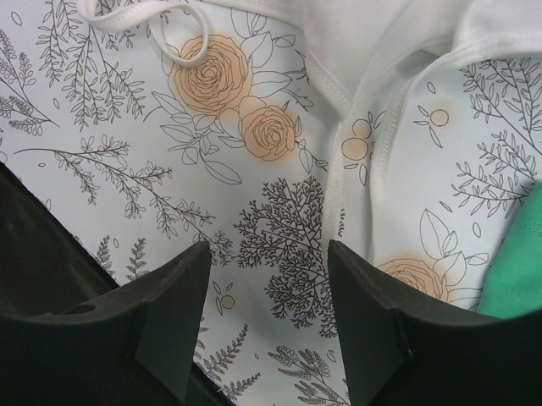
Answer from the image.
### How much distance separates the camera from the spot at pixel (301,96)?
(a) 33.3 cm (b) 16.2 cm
(b) 16.2 cm

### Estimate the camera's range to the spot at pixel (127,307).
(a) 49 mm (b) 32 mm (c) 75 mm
(c) 75 mm

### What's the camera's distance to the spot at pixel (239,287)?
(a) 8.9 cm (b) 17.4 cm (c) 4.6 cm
(b) 17.4 cm

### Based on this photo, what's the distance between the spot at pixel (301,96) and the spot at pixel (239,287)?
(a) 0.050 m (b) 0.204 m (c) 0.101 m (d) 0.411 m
(c) 0.101 m

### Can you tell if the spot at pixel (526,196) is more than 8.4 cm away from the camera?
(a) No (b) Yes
(b) Yes

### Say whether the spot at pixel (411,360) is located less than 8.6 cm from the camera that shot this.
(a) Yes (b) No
(a) Yes

